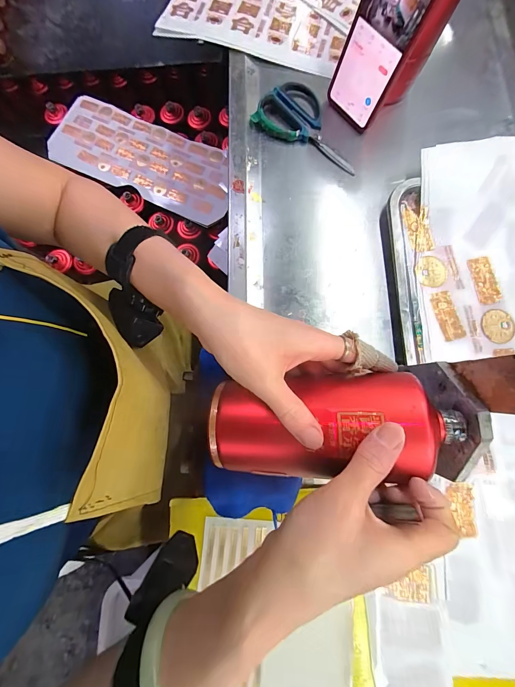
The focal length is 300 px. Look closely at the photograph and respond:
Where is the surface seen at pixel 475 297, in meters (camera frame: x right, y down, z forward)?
(0.269, -0.059, 0.360)

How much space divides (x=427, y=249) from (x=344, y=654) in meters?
0.447

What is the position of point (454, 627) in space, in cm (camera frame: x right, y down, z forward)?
(19.6, 27.9, 31.3)

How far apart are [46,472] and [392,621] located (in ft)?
1.153

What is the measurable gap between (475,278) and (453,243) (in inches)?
2.05

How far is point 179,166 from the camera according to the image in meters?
0.839

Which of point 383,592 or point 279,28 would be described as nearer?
point 383,592

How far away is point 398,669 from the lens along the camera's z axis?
30.9 centimetres

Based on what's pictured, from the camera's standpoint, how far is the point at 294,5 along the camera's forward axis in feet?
1.426

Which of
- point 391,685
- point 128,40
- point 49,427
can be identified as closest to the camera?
point 49,427

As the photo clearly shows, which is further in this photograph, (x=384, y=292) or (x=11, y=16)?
(x=11, y=16)

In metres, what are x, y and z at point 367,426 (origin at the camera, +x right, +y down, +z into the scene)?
(0.078, 0.057, 0.213)

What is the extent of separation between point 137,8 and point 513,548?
1614 mm

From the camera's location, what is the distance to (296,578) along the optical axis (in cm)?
17.0

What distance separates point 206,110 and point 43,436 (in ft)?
3.372

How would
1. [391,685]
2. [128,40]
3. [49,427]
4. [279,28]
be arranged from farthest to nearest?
[128,40], [279,28], [391,685], [49,427]

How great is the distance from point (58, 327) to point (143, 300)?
0.081 metres

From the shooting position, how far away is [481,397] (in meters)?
0.227

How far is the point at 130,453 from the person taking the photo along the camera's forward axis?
0.217 meters

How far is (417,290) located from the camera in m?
0.365

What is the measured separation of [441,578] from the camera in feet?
1.058

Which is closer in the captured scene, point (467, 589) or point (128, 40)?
point (467, 589)

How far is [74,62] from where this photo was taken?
3.004ft
